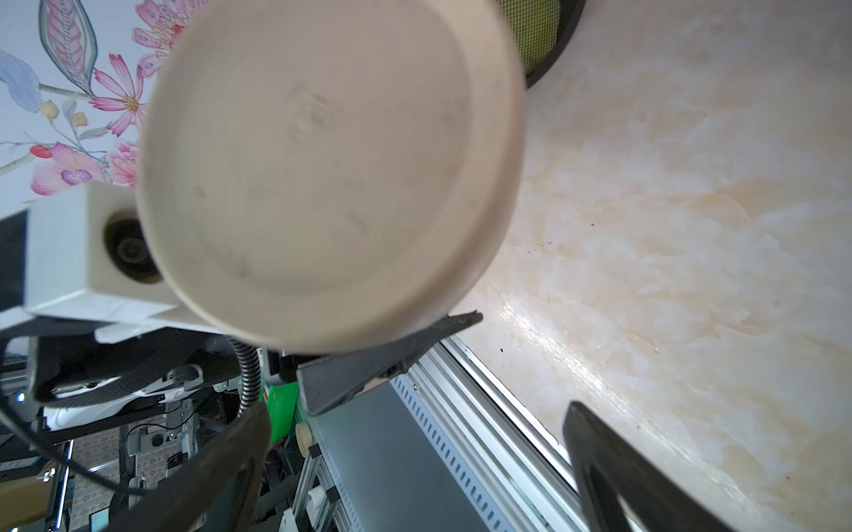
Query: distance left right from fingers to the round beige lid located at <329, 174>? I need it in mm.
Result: 16 left
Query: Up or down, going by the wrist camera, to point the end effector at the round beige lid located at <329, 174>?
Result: up
